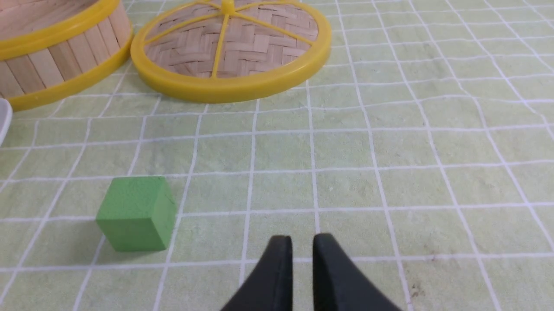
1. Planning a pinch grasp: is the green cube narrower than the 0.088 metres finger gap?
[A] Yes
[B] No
A
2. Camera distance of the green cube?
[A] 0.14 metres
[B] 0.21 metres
B
